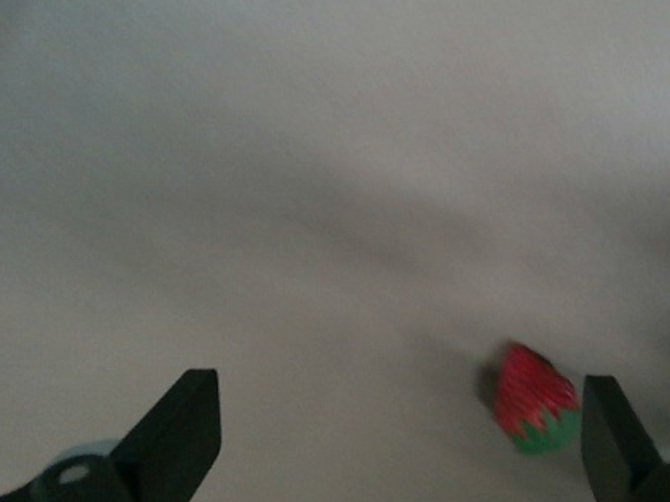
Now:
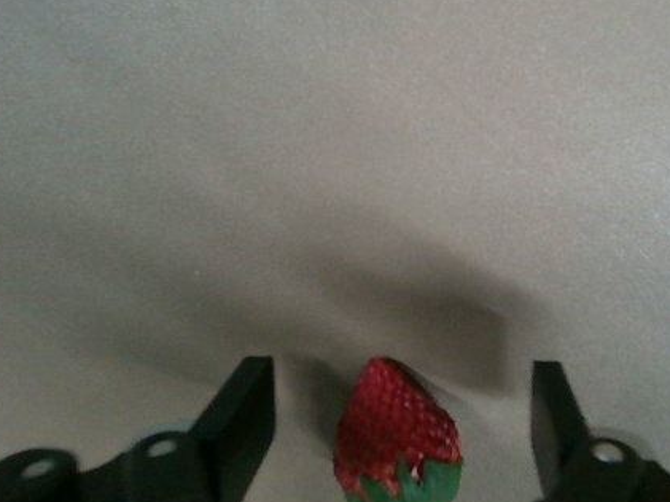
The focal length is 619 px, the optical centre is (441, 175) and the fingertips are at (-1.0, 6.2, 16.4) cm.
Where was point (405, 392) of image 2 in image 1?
[538, 366]
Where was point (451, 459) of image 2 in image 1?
[575, 407]
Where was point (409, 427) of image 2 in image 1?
[546, 388]
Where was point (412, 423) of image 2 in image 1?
[547, 385]
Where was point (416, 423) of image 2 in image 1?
[549, 385]
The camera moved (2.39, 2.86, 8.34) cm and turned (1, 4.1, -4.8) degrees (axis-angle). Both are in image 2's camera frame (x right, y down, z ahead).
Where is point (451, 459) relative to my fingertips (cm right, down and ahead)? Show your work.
Match in image 1: (575, 407)
Lens distortion: small
With the camera's turn undone = (575, 407) rotated by (-1, -4.1, 4.8) degrees = (510, 425)
Shift in x = 510 − 451 = 59 px
Pixels from centre = 510 − 441 = 69 px
Depth = (focal length × move right − pixels from centre × move ahead) ÷ shift = (619 × 2.39 − 69 × 8.34) ÷ 59 = (1479.41 − 575.46) ÷ 59 = 903.95 ÷ 59 = 15.3 cm
Right of the camera = (x − centre x) × depth ÷ focal length = (451 − 441) × 15.3 ÷ 619 = 0.2 cm
Down from the camera = (y − centre y) × depth ÷ focal length = (459 − 175) × 15.3 ÷ 619 = 7.0 cm
Offset = (right, down, depth) − fingertips = (0.2, 7.0, 15.3) − (-1.0, 6.2, 16.4) = (1.2, 0.8, -1.1) cm
Between the fingers? yes
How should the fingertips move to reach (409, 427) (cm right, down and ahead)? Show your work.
Match in image 1: (546, 388)
Lens distortion: small
With the camera's turn undone = (546, 388) rotated by (-1, -4.1, 4.8) degrees = (483, 404)
Shift in x = 483 − 409 = 74 px
Pixels from centre = 483 − 441 = 42 px
Depth = (focal length × move right − pixels from centre × move ahead) ÷ shift = (619 × 2.39 − 42 × 8.34) ÷ 74 = (1479.41 − 350.28) ÷ 74 = 1129.13 ÷ 74 = 15.3 cm
Right of the camera = (x − centre x) × depth ÷ focal length = (409 − 441) × 15.3 ÷ 619 = -0.8 cm
Down from the camera = (y − centre y) × depth ÷ focal length = (427 − 175) × 15.3 ÷ 619 = 6.2 cm
Offset = (right, down, depth) − fingertips = (-0.8, 6.2, 15.3) − (-1.0, 6.2, 16.4) = (0.2, 0.0, -1.1) cm
Between the fingers? yes
